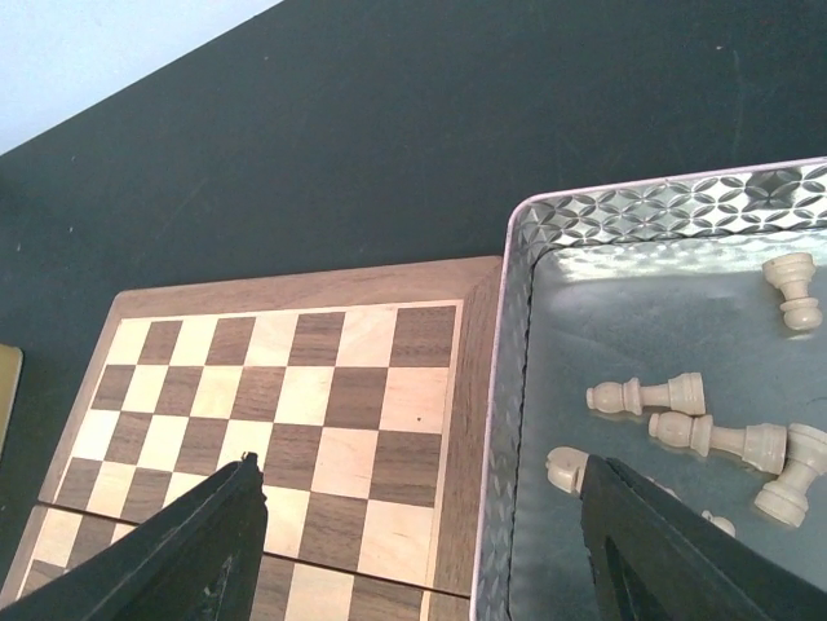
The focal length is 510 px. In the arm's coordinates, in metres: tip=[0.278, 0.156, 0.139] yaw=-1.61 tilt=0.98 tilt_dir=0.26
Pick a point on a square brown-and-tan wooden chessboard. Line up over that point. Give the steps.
Square brown-and-tan wooden chessboard: pixel (343, 375)
Where the gripper would land: (553, 527)
Offset right in the image ≈ -0.088 m
Offset up in the image ≈ 0.069 m
Image right, in the arm's axes = (cos(yaw), sin(yaw)) = (cos(-1.61), sin(-1.61)) = (-0.039, -0.999)
Image up, in the arm's axes = (-sin(yaw), cos(yaw)) = (0.999, -0.039)
Move = offset right × image right + offset up × image up = -0.088 × (-0.039, -0.999) + 0.069 × (0.999, -0.039) = (0.072, 0.085) m
New position = tip + move = (0.278, 0.156) + (0.072, 0.085) = (0.350, 0.241) m
Length of the move = √(0.072² + 0.085²) = 0.111 m
Lined up already (within 0.02 m)? 0.111 ≥ 0.02, so no
